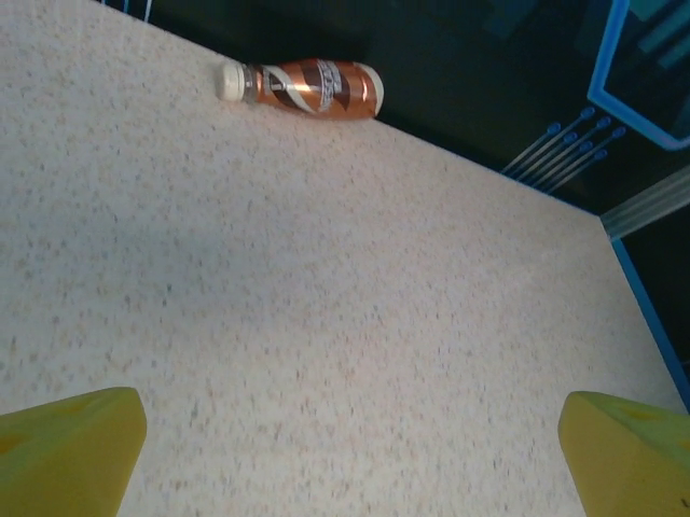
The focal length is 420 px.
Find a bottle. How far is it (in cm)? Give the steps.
Position in the image: (343, 91)
Opposite edges: (219, 81), (383, 93)
Apparent size = √((383 - 219)² + (93 - 81)²) = 164 px
Actual size ≈ 16.4 cm
Distance = focal length × actual size / apparent size = 420 × 16.4 / 164 = 42.0 cm
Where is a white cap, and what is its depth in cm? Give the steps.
Position in the image: (231, 74)
Opposite edges: (231, 61), (231, 100)
Apparent size = 100 - 61 = 39 px
Actual size ≈ 3.4 cm
Distance = focal length × actual size / apparent size = 420 × 3.4 / 39 = 36.6 cm
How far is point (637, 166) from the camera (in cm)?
64.7
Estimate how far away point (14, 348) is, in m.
0.22
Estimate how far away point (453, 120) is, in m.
0.54
